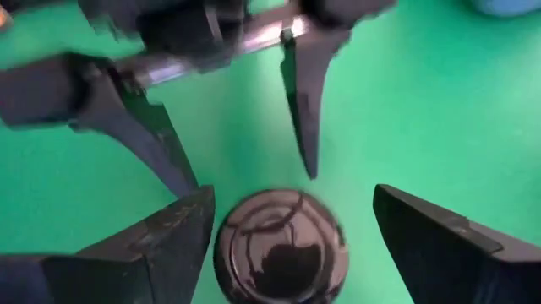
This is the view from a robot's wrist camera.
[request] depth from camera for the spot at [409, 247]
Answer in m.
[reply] 0.086 m
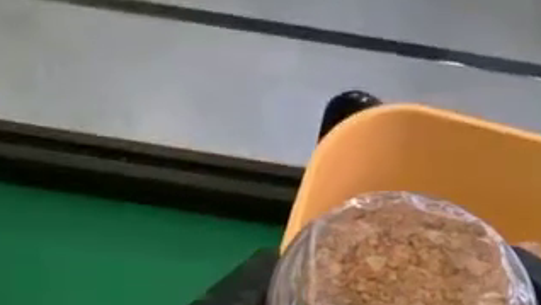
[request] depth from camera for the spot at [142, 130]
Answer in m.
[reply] 1.404 m
